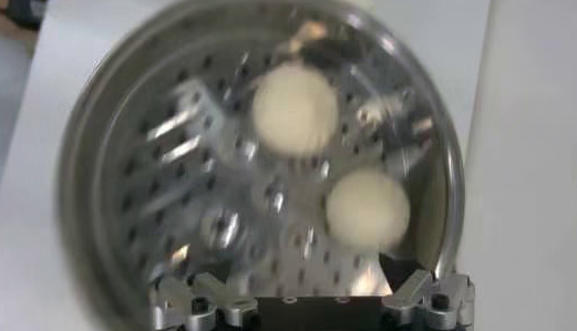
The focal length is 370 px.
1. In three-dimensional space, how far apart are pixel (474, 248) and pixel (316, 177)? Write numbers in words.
Thirty-five centimetres.
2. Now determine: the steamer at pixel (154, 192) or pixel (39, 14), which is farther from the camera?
Pixel (39, 14).
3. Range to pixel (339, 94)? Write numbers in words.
Thirty-five centimetres.
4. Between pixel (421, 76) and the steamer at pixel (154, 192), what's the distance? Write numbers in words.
Twenty-four centimetres.
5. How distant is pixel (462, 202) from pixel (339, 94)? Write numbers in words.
Fifteen centimetres.
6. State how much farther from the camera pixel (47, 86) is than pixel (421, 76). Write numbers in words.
Thirteen centimetres.
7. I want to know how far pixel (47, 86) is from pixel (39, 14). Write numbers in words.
Eighty-one centimetres.
